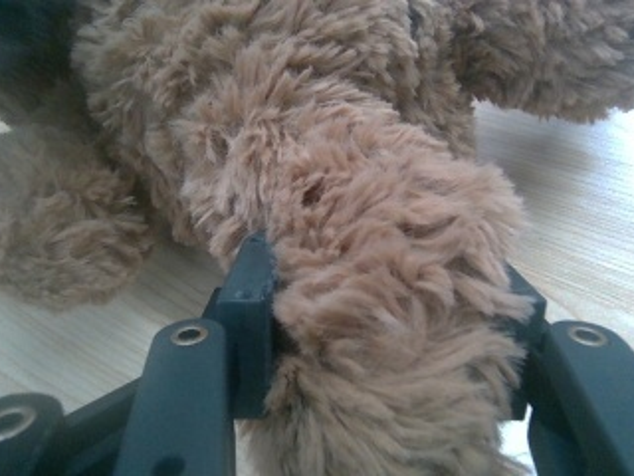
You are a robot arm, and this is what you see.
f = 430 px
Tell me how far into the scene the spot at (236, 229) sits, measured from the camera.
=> 9.2cm
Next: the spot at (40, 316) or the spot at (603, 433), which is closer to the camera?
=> the spot at (603, 433)
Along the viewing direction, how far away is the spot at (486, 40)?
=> 11.7cm
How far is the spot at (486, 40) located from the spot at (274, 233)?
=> 8.4cm
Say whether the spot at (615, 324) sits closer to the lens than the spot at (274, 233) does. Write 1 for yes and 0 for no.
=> 0
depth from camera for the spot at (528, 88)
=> 12.6cm
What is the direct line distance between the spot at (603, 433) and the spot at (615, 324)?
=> 10.6cm
